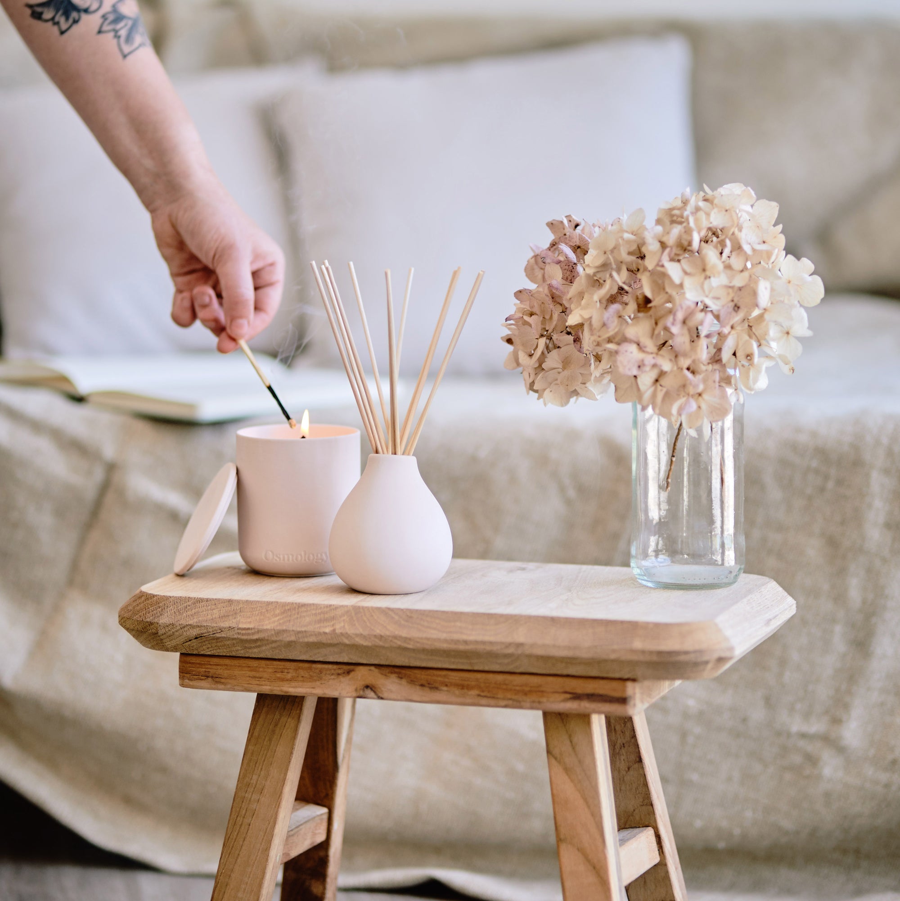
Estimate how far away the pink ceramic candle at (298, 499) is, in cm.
190.1
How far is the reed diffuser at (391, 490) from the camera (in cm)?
186.0
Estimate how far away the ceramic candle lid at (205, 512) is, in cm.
190.5
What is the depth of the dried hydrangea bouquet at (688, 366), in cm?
181.1
